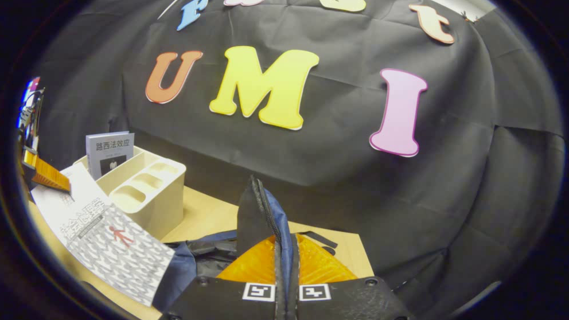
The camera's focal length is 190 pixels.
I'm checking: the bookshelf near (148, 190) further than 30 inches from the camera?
No
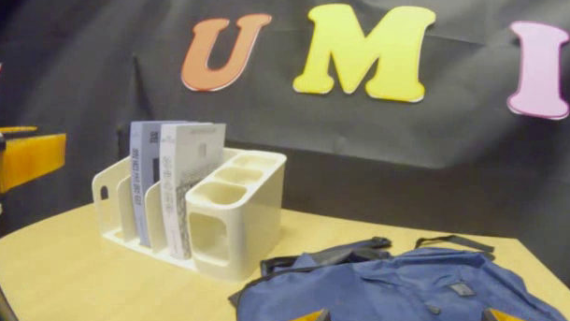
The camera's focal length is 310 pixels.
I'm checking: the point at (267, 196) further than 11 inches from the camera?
Yes
